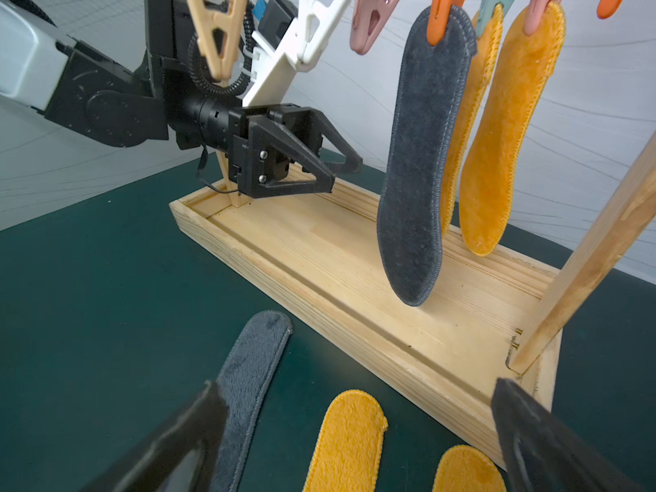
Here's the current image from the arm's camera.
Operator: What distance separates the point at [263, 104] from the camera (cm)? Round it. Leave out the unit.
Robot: 27
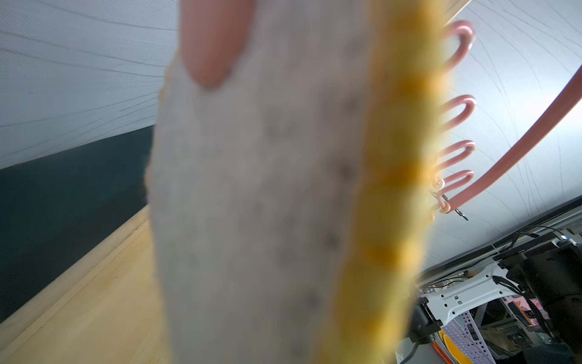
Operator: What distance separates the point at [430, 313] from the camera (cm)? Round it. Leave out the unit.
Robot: 49
